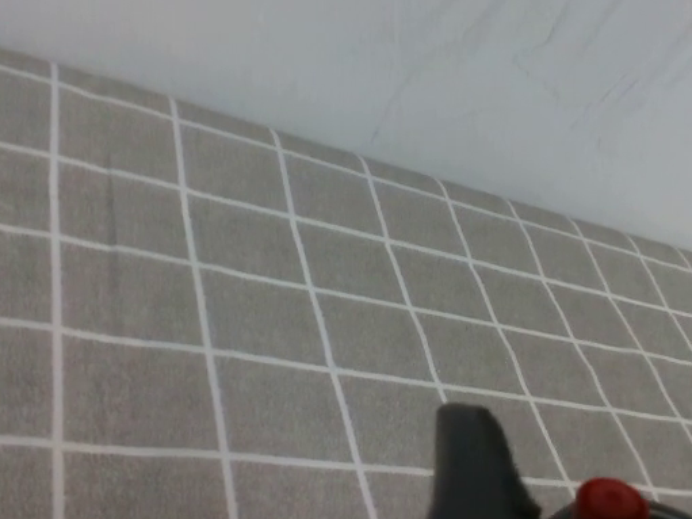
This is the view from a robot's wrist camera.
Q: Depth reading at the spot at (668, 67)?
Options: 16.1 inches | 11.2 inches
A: 16.1 inches
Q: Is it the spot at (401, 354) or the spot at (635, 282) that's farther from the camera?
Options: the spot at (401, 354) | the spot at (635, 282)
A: the spot at (635, 282)
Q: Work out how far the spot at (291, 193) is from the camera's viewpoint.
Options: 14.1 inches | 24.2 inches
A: 14.1 inches
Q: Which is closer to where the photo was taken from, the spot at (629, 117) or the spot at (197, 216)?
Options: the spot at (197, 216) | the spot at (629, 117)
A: the spot at (197, 216)
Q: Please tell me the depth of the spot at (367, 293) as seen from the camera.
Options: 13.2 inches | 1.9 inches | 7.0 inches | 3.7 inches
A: 13.2 inches
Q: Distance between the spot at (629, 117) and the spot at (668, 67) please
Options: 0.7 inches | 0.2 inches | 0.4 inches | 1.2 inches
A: 1.2 inches
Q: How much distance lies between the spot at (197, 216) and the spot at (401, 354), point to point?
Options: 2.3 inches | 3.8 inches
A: 3.8 inches
